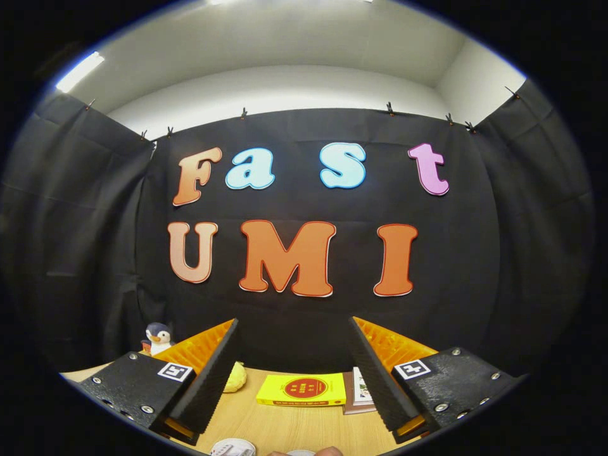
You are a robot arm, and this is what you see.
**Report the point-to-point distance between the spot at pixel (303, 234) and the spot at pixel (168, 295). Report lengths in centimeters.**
80.7

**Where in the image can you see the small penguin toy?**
(158, 339)

